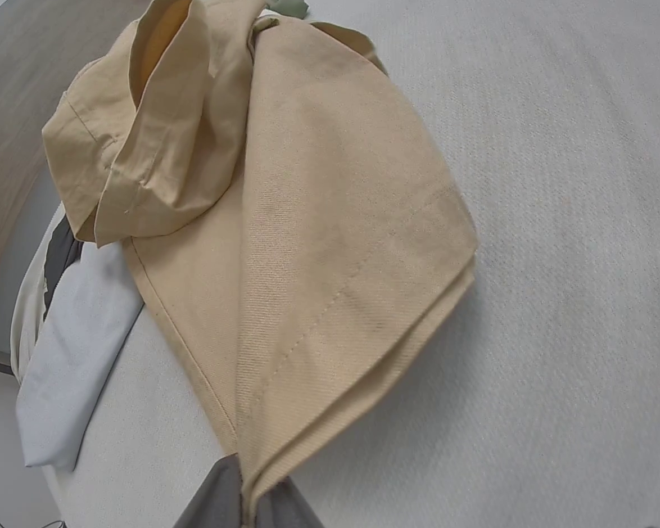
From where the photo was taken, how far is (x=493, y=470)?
7.9 centimetres

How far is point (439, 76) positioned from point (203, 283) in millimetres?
178

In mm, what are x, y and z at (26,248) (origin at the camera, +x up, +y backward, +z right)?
(68, -464, -722)

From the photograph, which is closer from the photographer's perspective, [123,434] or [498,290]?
[498,290]

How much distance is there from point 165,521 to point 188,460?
43mm

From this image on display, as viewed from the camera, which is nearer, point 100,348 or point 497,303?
point 497,303

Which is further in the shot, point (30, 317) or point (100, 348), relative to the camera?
point (30, 317)

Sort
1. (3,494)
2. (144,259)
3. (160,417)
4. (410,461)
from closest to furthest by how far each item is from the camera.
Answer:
(410,461)
(160,417)
(144,259)
(3,494)

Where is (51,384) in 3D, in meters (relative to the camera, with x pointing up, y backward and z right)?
(-0.109, -0.176, -0.257)

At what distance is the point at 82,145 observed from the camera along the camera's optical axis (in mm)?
148

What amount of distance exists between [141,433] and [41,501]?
1.081 m

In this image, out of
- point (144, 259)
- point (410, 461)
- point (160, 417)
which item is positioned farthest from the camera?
point (144, 259)

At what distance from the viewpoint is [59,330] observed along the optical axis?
0.670 feet

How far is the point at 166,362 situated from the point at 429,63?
249 millimetres

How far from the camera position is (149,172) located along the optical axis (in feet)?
0.447

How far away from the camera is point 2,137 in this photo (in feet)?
1.257

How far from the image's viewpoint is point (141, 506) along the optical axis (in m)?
0.113

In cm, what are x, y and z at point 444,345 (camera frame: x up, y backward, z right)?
(-2.8, -10.4, 4.3)

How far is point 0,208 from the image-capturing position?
0.393 meters

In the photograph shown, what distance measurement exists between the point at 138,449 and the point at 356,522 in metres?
0.144

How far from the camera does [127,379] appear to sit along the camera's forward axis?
0.538 feet

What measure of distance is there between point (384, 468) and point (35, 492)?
1.180 m

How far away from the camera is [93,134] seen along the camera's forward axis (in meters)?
0.148
